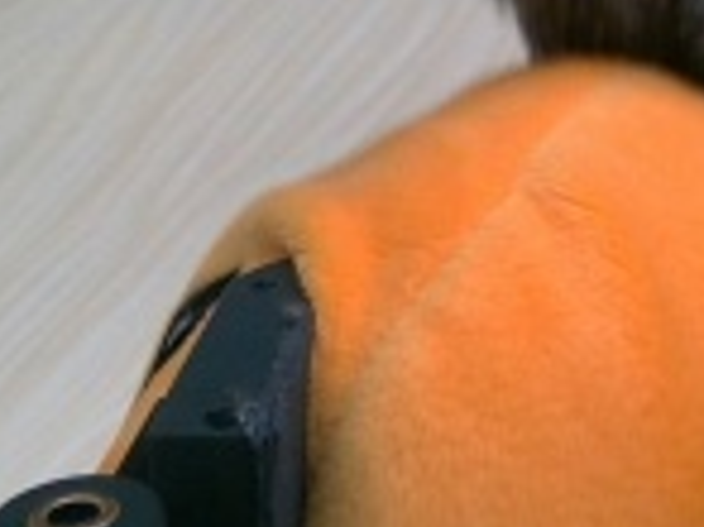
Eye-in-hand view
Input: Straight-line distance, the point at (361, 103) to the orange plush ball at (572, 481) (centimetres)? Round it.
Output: The real-world distance between the point at (361, 103) and the orange plush ball at (572, 481) is approximately 28 centimetres.
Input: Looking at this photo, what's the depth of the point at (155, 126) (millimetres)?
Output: The distance between the lens and the point at (155, 126) is 348 millimetres.
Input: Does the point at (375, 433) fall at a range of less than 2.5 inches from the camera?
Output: no
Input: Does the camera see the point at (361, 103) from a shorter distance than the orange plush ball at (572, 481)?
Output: no
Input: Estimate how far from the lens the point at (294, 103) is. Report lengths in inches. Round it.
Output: The point at (294, 103) is at a depth of 14 inches.
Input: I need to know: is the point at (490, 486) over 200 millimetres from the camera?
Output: no
